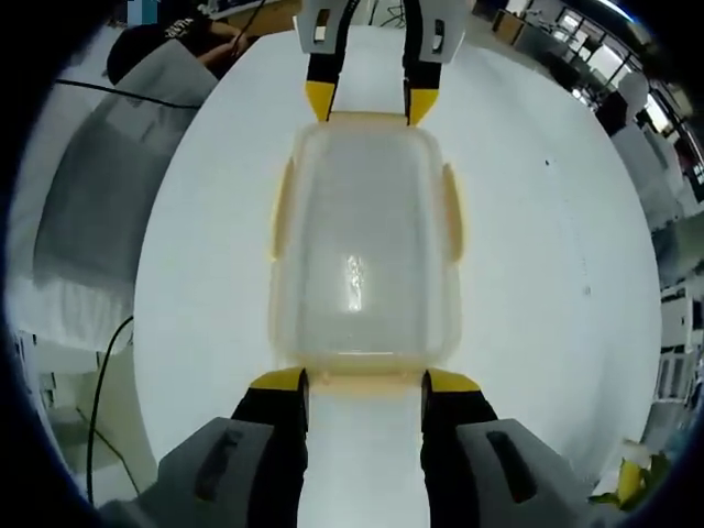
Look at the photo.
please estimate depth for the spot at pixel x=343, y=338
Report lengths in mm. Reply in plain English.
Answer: 165mm or so.
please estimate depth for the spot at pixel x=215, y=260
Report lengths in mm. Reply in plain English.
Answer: 201mm or so.
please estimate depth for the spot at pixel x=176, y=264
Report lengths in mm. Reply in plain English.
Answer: 199mm or so.
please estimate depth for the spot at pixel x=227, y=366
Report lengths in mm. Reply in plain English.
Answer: 178mm or so.
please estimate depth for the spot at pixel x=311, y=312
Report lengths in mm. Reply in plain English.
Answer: 170mm or so.
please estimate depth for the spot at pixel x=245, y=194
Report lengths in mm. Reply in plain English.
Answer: 220mm or so.
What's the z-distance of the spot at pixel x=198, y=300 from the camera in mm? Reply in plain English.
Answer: Approximately 191mm.
